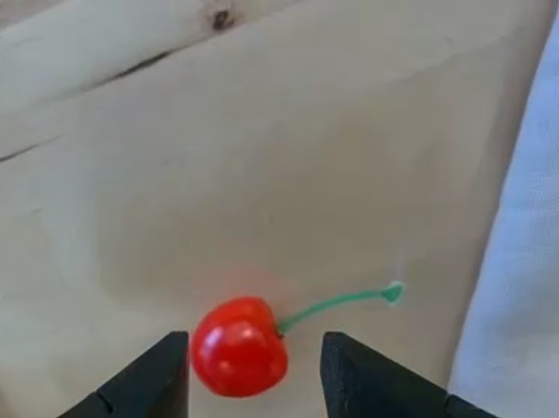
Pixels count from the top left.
In the gripper's forward direction, the gap from the tips to the cherry @ (x=239, y=347) measures 0.5 inches.
